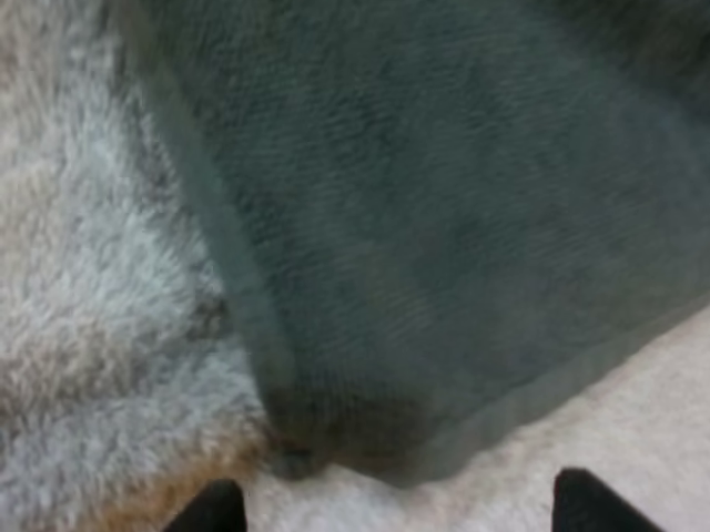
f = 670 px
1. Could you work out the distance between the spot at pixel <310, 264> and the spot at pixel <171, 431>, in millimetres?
51 millimetres
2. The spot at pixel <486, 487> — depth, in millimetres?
203 millimetres
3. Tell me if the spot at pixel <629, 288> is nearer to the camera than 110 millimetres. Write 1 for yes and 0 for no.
0
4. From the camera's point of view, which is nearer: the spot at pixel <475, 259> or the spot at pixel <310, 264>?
The spot at pixel <310, 264>
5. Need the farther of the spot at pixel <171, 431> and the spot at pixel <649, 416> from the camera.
The spot at pixel <649, 416>
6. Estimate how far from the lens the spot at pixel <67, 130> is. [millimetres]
142 millimetres
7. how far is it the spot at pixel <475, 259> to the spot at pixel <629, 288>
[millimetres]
66 millimetres
